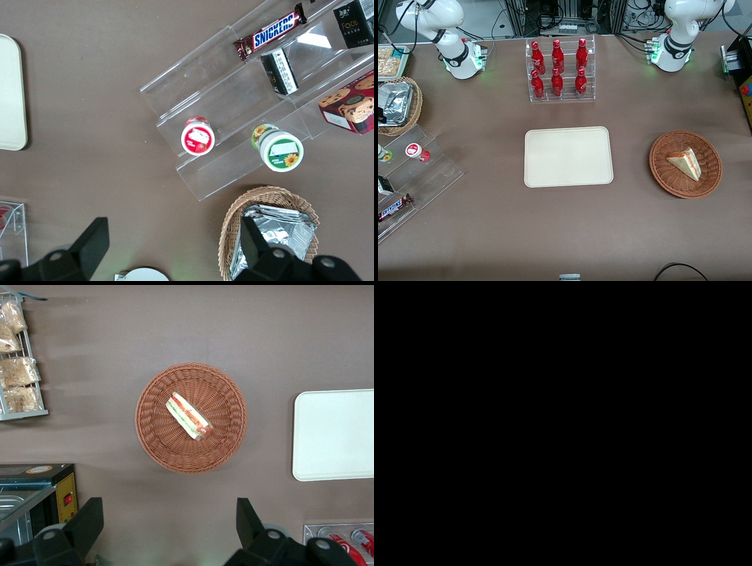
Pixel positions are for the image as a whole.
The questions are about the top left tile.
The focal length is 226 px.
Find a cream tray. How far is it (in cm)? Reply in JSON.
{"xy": [10, 94], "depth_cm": 52.5}
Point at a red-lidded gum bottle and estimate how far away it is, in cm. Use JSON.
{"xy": [197, 136], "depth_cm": 36.7}
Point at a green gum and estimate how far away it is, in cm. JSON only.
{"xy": [279, 151], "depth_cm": 30.5}
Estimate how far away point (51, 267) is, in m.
0.09
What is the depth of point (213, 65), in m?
0.50
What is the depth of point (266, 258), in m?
0.09
